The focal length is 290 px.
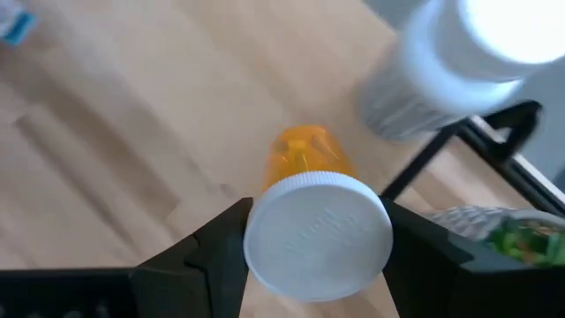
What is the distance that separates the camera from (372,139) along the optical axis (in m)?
0.225

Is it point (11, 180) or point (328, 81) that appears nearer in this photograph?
point (328, 81)

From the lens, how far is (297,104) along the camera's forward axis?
0.233 m

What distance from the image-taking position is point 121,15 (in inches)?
9.29

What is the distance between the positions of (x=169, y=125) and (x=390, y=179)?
0.181 meters

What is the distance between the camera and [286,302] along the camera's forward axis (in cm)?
35.1

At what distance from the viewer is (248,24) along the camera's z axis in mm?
240

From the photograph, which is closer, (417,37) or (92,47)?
(417,37)

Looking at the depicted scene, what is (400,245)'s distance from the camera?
0.080 metres

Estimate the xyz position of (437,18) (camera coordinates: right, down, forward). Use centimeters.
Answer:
(6.7, -6.3, 12.7)

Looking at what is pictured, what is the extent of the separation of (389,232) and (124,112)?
1.268 feet

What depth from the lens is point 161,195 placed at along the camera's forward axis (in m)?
0.360

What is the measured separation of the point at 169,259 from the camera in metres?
0.061

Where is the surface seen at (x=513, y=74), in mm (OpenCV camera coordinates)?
(91, -34, 114)

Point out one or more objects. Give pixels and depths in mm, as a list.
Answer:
- white cap (315,231): 80 mm

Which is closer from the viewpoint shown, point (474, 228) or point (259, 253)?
point (259, 253)

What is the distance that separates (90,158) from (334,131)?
32.1 cm

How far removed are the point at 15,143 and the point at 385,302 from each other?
0.511 metres
